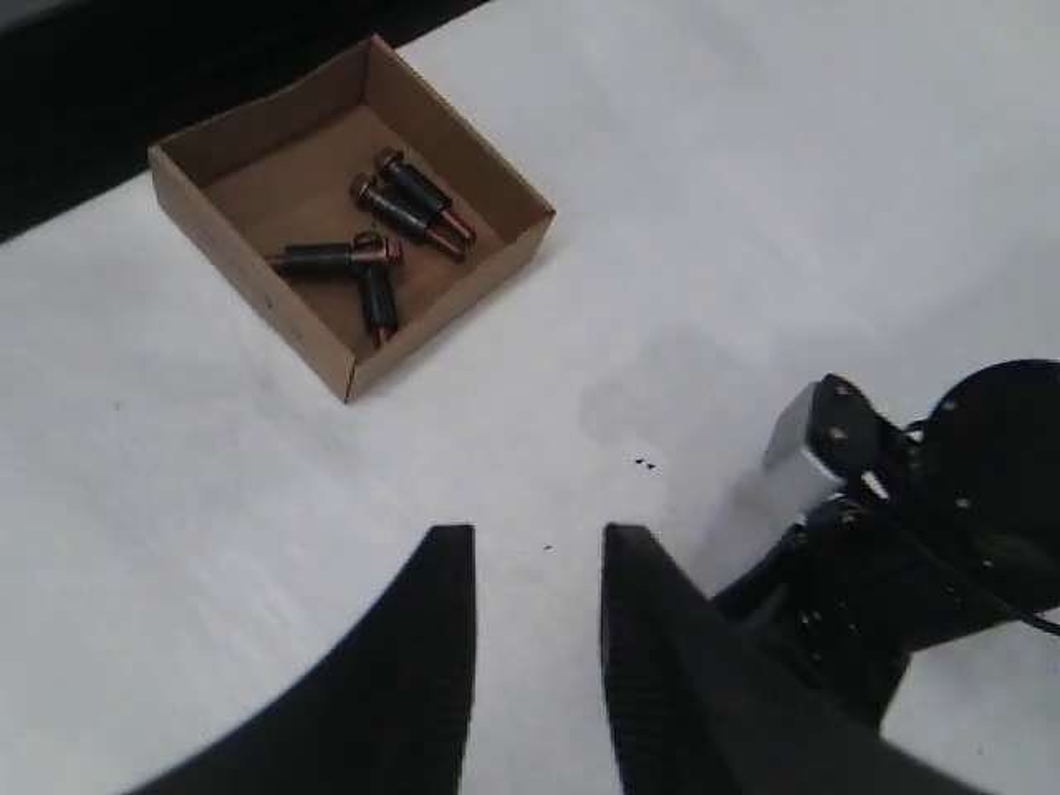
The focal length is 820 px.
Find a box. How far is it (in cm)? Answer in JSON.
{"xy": [434, 307], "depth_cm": 41.5}
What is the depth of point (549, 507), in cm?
43.9
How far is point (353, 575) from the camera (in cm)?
39.7
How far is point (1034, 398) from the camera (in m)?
0.279
